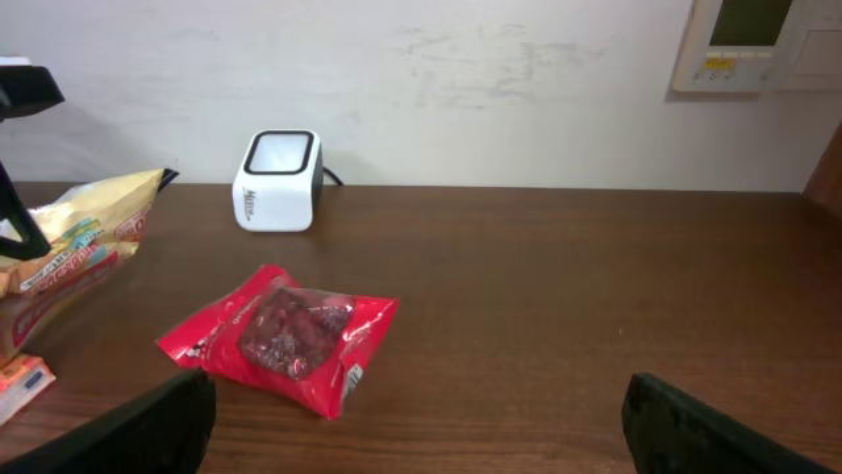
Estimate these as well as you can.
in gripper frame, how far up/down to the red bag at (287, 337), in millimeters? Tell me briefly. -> Shift 113 mm down.
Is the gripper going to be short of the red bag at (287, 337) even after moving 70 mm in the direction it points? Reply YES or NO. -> YES
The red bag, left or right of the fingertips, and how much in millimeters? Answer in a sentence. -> For the fingers to line up with the red bag, the hand should shift 89 mm to the left.
